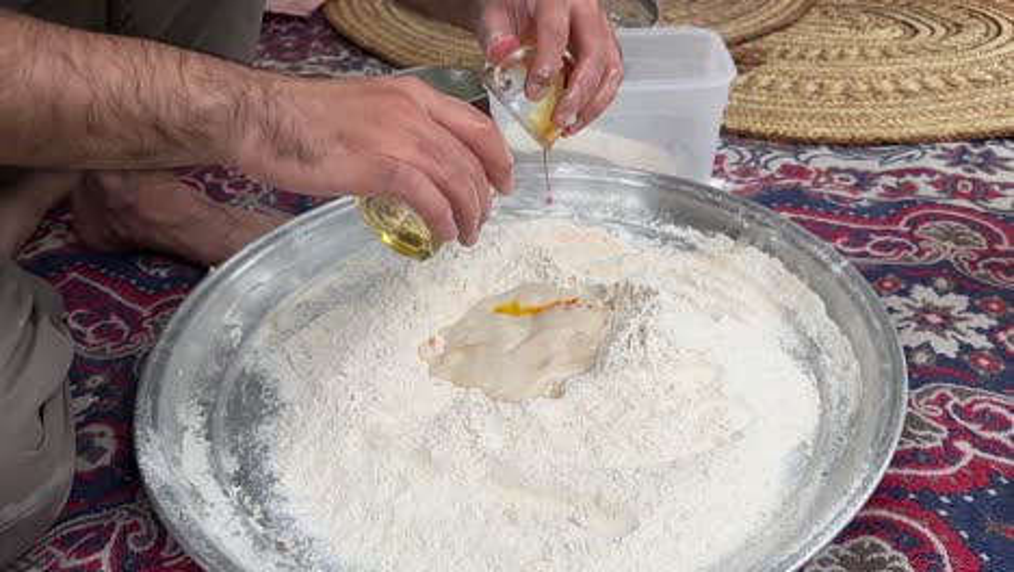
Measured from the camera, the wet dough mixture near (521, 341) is 101.7cm away.
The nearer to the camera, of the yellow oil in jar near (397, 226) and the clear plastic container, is the yellow oil in jar.
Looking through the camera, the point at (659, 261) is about 110.8cm away.
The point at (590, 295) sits 106.7cm from the camera.
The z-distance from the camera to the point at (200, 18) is 125.7cm.
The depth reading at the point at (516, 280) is 108.2cm.
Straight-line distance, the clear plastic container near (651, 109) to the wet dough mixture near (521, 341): 26.1cm.
